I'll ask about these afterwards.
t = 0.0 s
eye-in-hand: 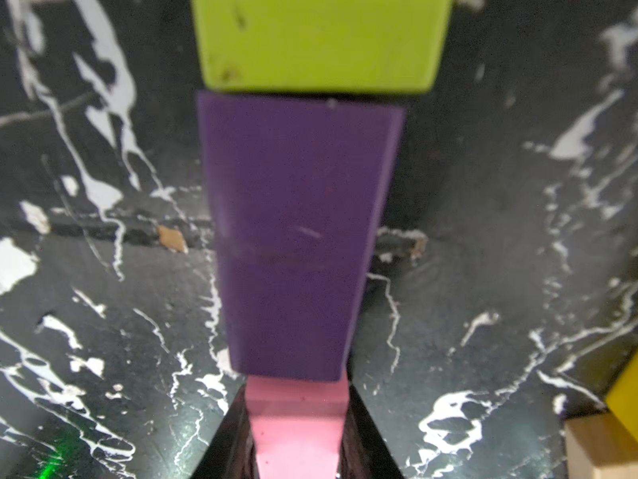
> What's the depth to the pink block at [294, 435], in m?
0.077
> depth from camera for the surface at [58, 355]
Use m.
0.087
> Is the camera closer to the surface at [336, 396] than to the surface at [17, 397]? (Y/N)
Y
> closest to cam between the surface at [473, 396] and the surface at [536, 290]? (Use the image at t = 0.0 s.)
surface at [536, 290]
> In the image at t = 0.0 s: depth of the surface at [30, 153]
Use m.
0.053
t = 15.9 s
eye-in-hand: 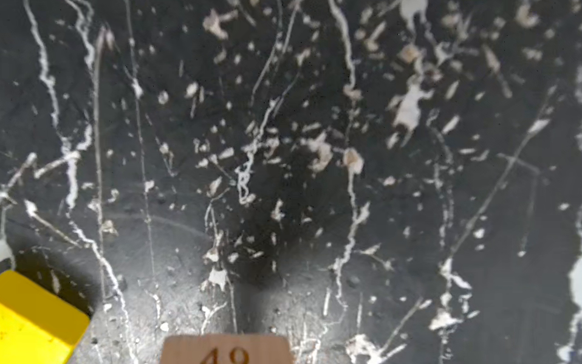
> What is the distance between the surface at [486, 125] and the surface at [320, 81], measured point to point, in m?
0.043
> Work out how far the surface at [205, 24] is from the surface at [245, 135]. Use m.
0.027
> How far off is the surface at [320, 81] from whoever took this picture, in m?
0.109
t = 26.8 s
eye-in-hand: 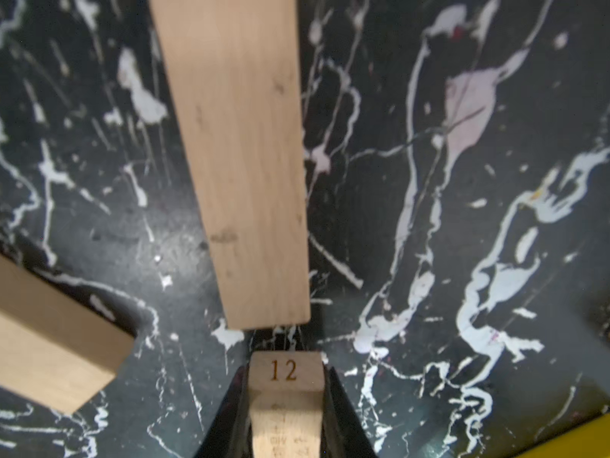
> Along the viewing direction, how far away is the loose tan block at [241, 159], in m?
0.053
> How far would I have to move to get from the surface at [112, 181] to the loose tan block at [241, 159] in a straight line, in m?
0.041
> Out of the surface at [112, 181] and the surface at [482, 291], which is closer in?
surface at [112, 181]
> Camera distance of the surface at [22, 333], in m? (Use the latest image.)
0.067
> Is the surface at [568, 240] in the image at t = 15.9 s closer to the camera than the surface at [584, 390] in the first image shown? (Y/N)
N
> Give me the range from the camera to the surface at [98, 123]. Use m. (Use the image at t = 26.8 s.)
0.060
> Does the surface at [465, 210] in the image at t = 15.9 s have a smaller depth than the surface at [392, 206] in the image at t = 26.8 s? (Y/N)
N
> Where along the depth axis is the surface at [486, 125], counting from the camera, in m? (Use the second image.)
0.114
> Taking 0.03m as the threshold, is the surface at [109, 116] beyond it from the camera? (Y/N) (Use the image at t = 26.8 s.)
Y
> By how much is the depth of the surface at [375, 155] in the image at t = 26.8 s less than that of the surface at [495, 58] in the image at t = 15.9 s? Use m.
0.039
